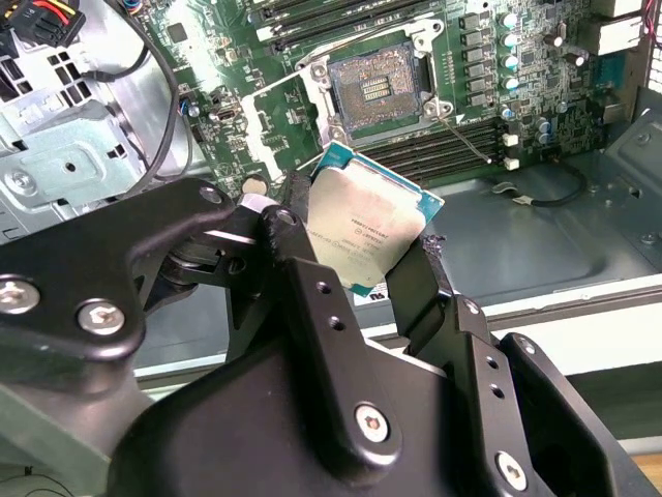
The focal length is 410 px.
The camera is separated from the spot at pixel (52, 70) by 27.1 cm.
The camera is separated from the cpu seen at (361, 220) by 14.5 cm.
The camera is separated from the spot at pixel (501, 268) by 25.2 cm.
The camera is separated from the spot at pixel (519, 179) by 31.6 cm.
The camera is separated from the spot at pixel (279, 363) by 7.2 cm.
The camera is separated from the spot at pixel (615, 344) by 22.1 cm.
